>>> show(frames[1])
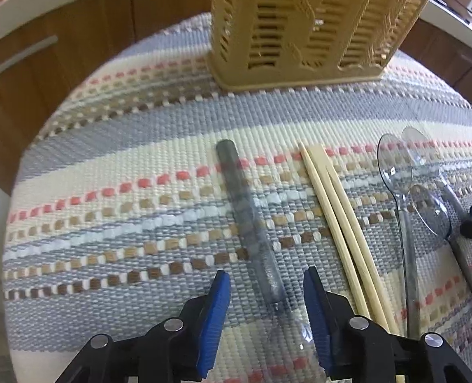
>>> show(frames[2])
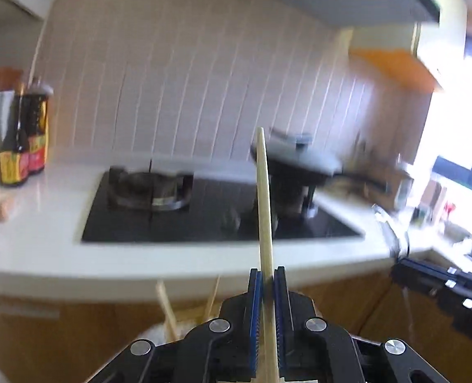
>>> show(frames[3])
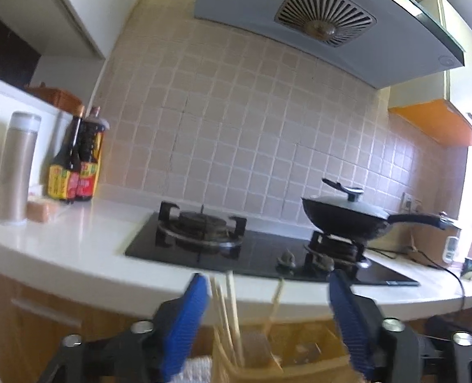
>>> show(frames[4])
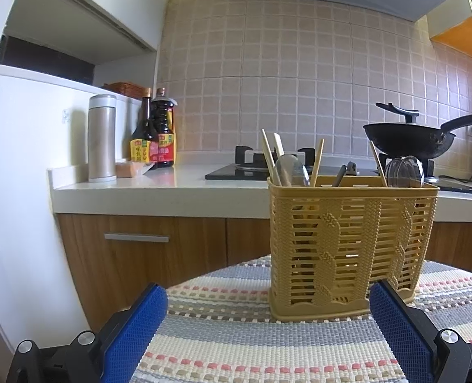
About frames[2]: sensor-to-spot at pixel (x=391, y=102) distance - 118.3 centimeters
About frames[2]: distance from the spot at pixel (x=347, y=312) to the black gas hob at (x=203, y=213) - 54.4 centimeters
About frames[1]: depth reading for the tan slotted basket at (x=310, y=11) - 13.9 centimeters
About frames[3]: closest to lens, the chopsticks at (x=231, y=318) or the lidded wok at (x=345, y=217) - the chopsticks
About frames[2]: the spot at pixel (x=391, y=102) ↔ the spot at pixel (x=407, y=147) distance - 27.3 centimeters
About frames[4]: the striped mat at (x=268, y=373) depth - 17.3 centimeters
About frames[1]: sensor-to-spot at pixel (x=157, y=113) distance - 18.2 centimeters
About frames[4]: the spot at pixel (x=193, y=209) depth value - 41.7 centimeters
